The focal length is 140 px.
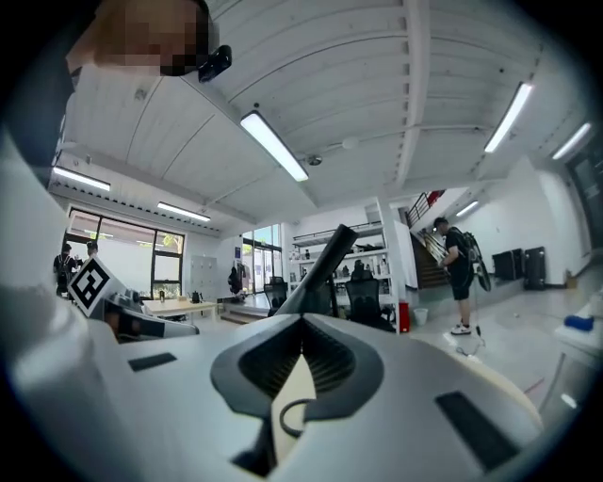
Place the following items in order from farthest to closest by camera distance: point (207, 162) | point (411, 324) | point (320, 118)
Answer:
1. point (411, 324)
2. point (207, 162)
3. point (320, 118)

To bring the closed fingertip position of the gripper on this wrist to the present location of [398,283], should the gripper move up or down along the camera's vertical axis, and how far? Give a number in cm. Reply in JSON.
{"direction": "down", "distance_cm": 65.8}

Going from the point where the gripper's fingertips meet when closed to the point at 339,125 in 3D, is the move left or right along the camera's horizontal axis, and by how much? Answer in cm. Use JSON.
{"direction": "right", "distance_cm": 46.0}

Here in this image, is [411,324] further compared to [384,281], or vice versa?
[384,281]

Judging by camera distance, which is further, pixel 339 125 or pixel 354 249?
pixel 354 249

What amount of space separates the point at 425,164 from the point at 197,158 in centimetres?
388.6

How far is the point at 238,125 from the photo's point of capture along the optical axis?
1.13m

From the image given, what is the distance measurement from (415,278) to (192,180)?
19.604 feet

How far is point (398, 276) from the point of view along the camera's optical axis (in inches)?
89.99

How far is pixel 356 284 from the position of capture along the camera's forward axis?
2.01 metres

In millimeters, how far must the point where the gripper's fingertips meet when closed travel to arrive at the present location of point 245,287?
5405

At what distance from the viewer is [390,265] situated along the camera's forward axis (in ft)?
7.84

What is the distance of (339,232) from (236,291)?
5.19 meters

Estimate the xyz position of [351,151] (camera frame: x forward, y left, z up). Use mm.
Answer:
(1869, -737, 1437)

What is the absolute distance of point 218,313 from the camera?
3736 millimetres

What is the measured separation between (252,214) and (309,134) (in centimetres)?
270.2

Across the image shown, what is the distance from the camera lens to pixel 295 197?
3.06m

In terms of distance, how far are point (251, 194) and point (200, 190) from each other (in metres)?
1.05

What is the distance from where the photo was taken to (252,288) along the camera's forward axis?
16.119 feet

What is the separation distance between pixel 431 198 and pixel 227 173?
646.0 centimetres

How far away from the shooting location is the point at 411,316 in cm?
221.6

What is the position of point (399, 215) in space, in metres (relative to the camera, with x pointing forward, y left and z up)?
(6.812, -5.215, 1.642)

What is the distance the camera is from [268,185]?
2.58 metres

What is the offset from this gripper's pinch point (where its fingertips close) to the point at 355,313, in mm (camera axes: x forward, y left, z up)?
(1765, -762, -949)

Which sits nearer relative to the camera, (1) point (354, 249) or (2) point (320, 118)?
(2) point (320, 118)

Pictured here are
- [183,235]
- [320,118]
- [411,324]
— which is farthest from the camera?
[183,235]

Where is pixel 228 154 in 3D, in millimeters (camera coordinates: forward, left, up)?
(1693, 1079, 1299)
